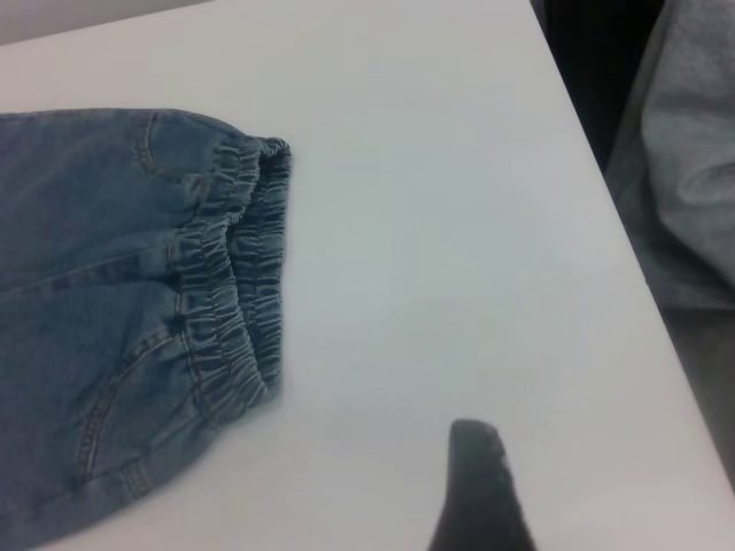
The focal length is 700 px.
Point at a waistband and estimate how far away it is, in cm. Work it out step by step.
Position in the image: (236, 287)
Edge pixels: (179, 277), (279, 282)
Apparent size = √((279 − 179)² + (282 − 277)²) = 100 px
True size ≈ 6.9 cm
Distance from the camera = focal length × true size ÷ apparent size = 700 × 6.9 ÷ 100 = 48.3 cm
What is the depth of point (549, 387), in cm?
42.0
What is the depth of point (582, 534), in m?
0.372
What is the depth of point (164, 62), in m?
0.630
